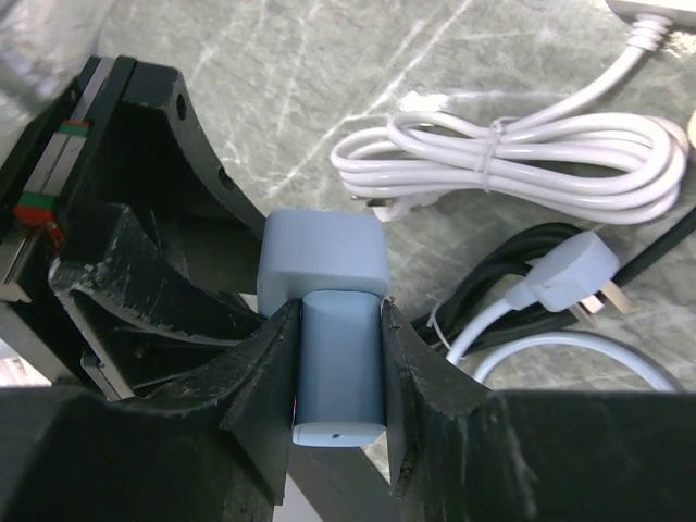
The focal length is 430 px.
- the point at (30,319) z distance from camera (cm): 10.7
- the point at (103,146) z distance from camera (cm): 10.9
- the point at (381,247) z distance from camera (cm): 14.5
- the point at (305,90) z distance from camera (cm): 30.7
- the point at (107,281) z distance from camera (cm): 9.1
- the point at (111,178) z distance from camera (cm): 11.7
